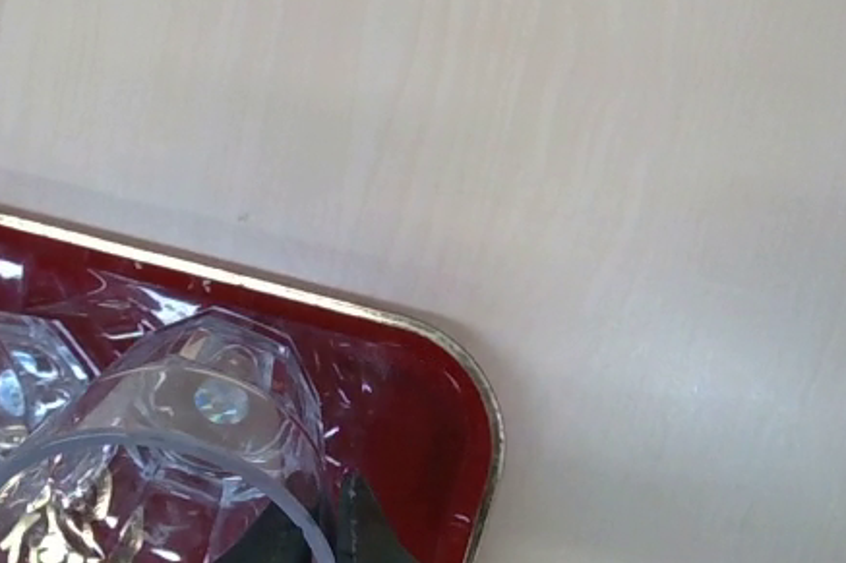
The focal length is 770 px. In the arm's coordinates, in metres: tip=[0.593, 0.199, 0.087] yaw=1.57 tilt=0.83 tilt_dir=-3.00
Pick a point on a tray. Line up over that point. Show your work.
Tray: at (421, 422)
Where the gripper would land: (362, 465)
Error right in the image ≈ 0.015 m
Error up in the image ≈ 0.011 m
Image right, in the arm's axes = (cos(yaw), sin(yaw)) = (cos(1.57), sin(1.57)) = (0.001, 1.000)
Image up, in the arm's axes = (-sin(yaw), cos(yaw)) = (-1.000, 0.001)
Move = error right · image right + error up · image up = 0.015 · (0.001, 1.000) + 0.011 · (-1.000, 0.001) = (-0.011, 0.015) m
New position = tip + move = (0.593, 0.199) + (-0.011, 0.015) = (0.582, 0.214) m
Length of the move = √((-0.011)² + 0.015²) = 0.019 m
Lined up already (within 0.02 m)? 0.019 < 0.02, so yes
